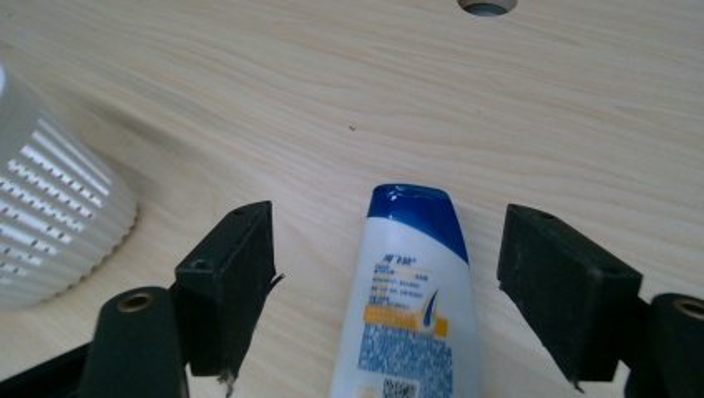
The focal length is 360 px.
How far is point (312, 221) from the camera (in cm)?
21.5
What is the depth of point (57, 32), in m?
0.357
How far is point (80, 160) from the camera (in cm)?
18.3
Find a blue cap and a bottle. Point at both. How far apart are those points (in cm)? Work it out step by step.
Blue cap: pixel (414, 204), depth ≈ 17.3 cm
Bottle: pixel (409, 342), depth ≈ 14.2 cm
Difference across the image ≈ 5.4 cm
Depth difference = 17.3 - 14.2 = 3.1 cm
Distance = √(difference across the image² + depth difference²) = √(5.4² + 3.1²) = 6.2 cm
